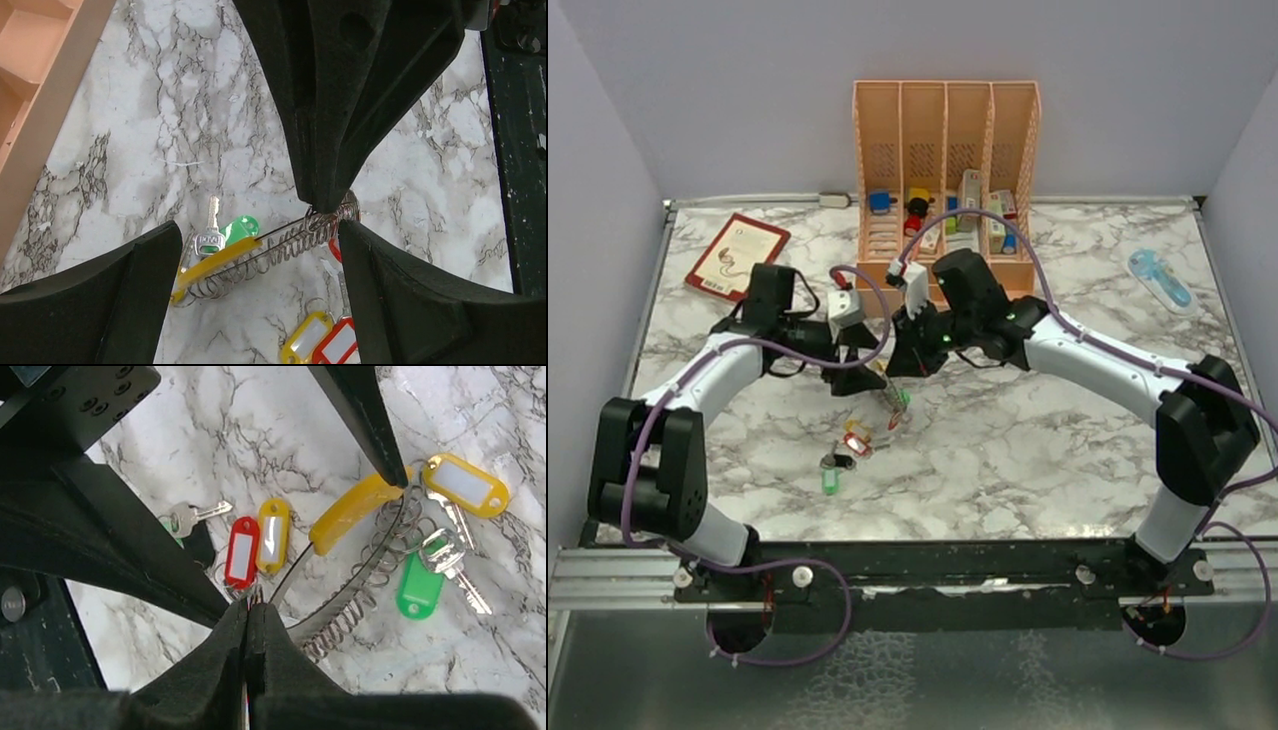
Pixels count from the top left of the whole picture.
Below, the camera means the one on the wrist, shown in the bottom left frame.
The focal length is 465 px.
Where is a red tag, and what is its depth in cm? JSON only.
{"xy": [241, 552], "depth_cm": 30.9}
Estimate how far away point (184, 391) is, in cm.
33.9
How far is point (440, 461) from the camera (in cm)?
26.1
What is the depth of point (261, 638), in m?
0.107
